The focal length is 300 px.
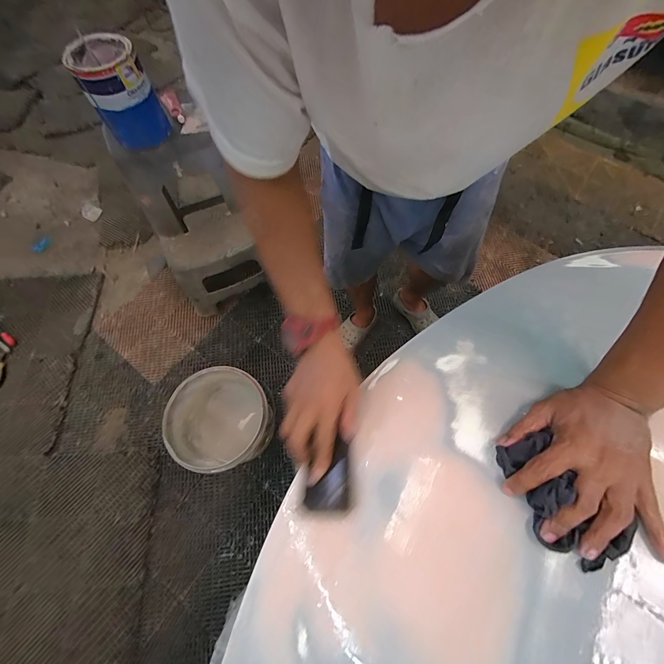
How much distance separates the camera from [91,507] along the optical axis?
1032mm

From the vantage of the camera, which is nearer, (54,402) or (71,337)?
(54,402)

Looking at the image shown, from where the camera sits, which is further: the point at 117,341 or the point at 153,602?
the point at 117,341

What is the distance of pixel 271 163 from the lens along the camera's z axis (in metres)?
0.313

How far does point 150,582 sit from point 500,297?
4.252ft

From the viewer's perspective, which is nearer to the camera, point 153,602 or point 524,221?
point 153,602

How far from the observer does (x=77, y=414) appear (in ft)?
3.828

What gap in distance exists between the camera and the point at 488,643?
279 mm

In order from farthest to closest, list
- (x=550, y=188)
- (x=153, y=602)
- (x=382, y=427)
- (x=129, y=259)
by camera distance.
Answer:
(x=550, y=188) > (x=129, y=259) > (x=153, y=602) > (x=382, y=427)

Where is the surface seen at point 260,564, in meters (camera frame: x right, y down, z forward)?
(-0.090, 0.294, 0.385)

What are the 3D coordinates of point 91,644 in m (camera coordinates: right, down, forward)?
(-0.710, 0.924, 0.899)

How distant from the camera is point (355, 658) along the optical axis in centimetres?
30.7

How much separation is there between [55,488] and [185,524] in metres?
0.477

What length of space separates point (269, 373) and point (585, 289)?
1.036m

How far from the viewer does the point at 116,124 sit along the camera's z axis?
0.826 m

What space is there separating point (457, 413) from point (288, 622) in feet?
1.031

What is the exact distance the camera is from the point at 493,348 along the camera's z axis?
459 millimetres

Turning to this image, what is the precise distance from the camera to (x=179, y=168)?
968mm

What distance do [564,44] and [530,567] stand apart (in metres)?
0.434

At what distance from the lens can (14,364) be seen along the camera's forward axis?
1.244 m

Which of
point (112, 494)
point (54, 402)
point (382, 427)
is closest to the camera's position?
point (382, 427)

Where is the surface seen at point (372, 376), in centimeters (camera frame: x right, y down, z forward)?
(6.4, 7.1, 48.5)

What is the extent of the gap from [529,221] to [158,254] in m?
1.880
